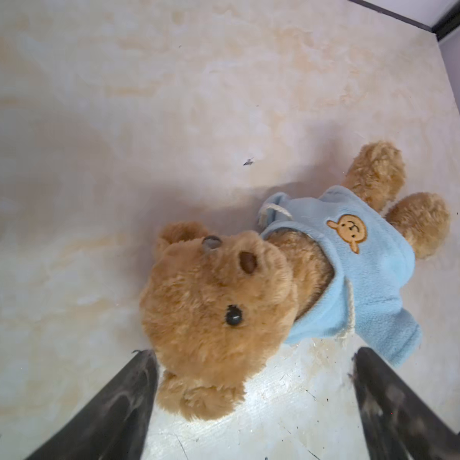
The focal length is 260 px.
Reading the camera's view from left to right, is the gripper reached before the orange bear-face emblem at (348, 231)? yes
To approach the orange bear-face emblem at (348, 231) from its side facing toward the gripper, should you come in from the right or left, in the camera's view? left
